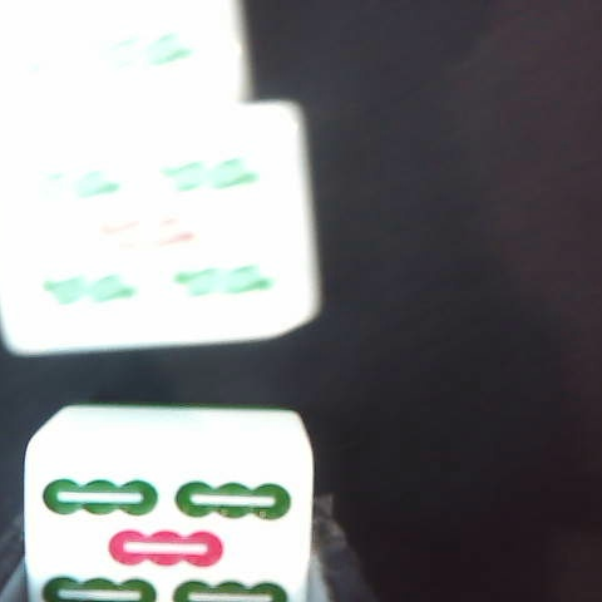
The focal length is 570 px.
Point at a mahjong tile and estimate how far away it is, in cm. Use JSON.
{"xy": [168, 509], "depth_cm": 8.8}
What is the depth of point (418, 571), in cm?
10.6
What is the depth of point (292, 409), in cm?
10.4
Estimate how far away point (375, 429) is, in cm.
10.4
